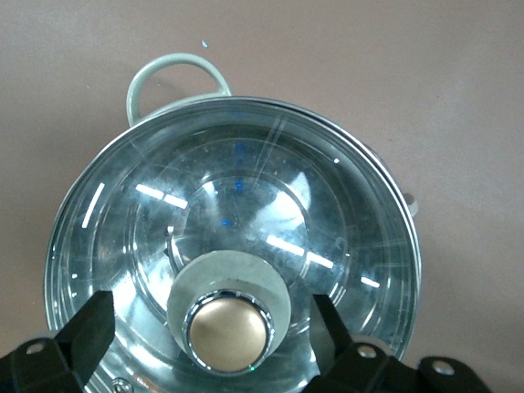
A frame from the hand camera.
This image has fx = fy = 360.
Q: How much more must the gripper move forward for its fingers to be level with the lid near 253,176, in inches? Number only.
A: 6.7
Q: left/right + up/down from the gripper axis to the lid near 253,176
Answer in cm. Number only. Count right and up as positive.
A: 2.7, 5.2
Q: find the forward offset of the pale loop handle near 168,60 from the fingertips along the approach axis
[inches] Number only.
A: 4.7
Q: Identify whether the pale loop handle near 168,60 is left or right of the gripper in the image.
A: left
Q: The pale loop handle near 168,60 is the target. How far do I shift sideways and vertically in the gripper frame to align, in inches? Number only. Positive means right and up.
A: -1.6, 5.7
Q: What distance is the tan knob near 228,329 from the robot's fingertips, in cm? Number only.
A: 1.6
